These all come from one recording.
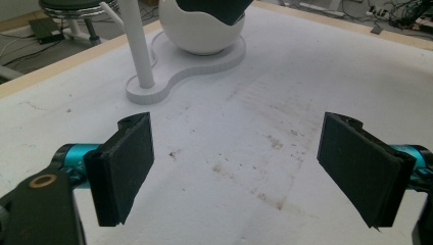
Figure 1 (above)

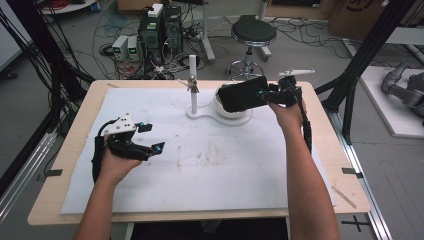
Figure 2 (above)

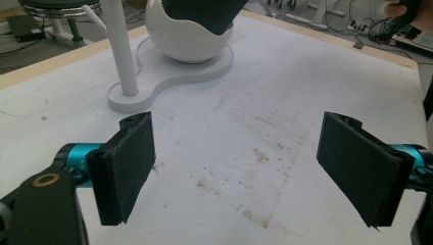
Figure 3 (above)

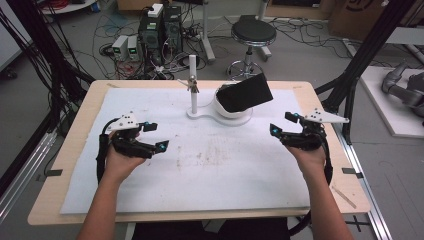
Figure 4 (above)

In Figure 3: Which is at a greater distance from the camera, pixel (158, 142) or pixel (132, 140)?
Pixel (158, 142) sits farther back.
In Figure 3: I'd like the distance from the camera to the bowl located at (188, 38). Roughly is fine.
0.30 m.
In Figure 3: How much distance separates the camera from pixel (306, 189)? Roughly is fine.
Estimated at 0.23 m.
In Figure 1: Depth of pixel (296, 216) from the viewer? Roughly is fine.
0.20 m, roughly.
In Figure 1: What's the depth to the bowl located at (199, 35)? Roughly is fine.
Its depth is about 0.32 m.
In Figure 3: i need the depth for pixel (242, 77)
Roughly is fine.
Looks like 0.37 m.
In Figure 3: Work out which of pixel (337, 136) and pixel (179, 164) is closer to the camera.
Should be pixel (337, 136).
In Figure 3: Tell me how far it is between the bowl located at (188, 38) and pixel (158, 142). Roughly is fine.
About 0.15 m.
